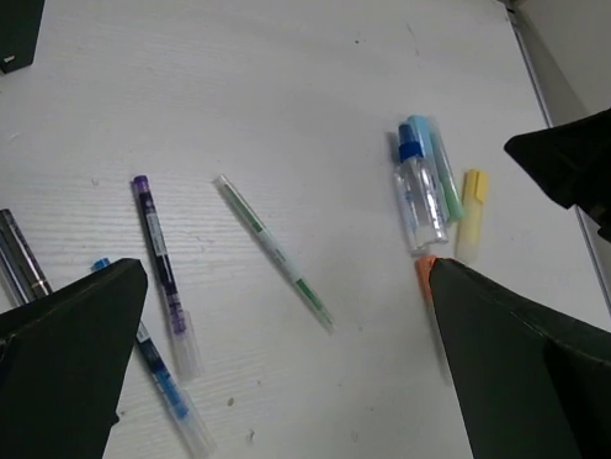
measured distance the spot at (112,370) to the dark grey pen at (22,252): 193 millimetres
viewer distance to the dark grey pen at (22,252): 280 millimetres
distance the spot at (5,332) to the spot at (506,117): 681 millimetres
the spot at (41,360) depth estimate: 93 millimetres
farther from lens, the spot at (515,278) or the spot at (112,370): The spot at (515,278)
farther one between the spot at (520,334) and the spot at (506,117): The spot at (506,117)
distance camera to the spot at (5,332): 89 millimetres
distance from camera to the spot at (10,367): 83 millimetres
